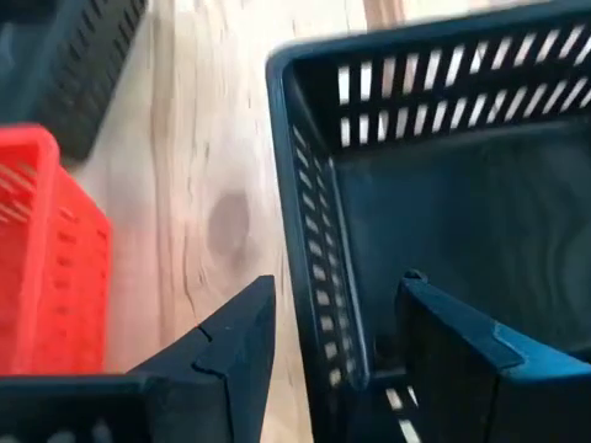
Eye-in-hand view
- depth check: the surface at (399,20) vs the surface at (537,71), which is farther
- the surface at (399,20)
- Of the surface at (294,238) and the surface at (385,294), which sits deeper in the scene?
- the surface at (385,294)
- How far away from the viewer does the surface at (472,185) sit, in centimeters?
- 15.1cm
- Estimate the true distance between the surface at (399,20) and the surface at (537,71). [centimeters]
- 6.6cm
- Camera-to-surface at (105,227) range, in centimeters?
- 15.1cm
- Depth to the surface at (291,131), please. [centimeters]
- 10.9cm
